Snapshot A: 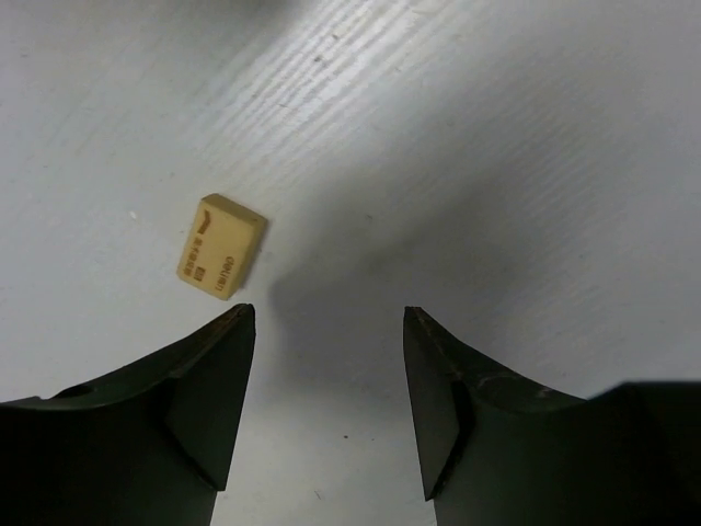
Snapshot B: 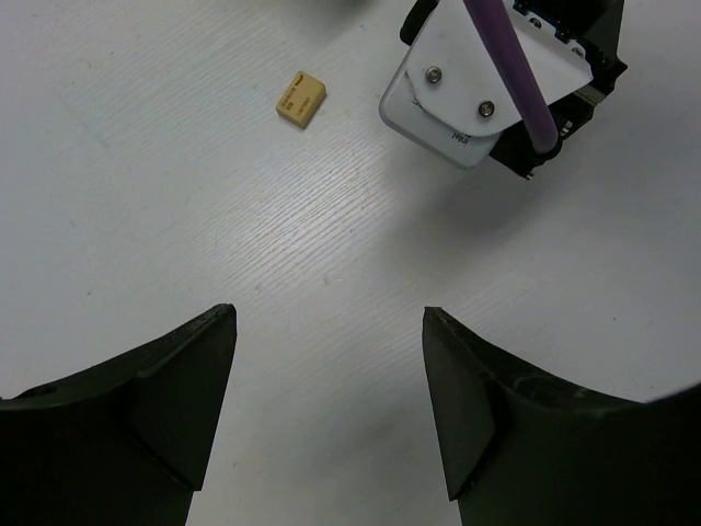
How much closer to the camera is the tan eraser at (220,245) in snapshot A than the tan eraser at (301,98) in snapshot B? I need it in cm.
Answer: 14.9
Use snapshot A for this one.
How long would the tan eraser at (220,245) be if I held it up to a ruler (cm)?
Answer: 3.4
